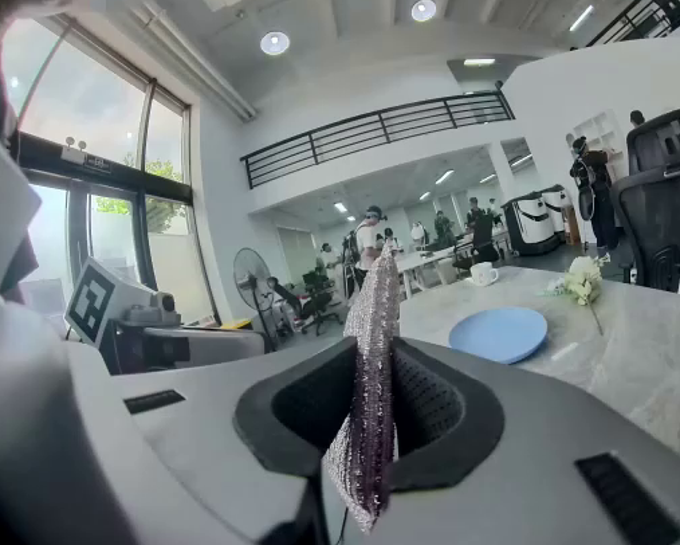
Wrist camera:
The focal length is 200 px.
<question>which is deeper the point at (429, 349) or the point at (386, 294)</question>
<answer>The point at (386, 294).</answer>
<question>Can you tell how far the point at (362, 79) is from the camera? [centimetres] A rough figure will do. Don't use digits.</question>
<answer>Three hundred sixteen centimetres.</answer>
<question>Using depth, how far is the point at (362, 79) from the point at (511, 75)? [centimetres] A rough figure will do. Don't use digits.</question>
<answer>Three hundred thirty centimetres.</answer>
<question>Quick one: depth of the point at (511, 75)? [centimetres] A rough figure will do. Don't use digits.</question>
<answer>Two hundred four centimetres.</answer>
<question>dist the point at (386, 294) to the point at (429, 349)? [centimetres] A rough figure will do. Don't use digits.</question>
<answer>Four centimetres.</answer>
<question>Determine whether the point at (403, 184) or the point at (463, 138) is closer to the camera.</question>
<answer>The point at (463, 138).</answer>
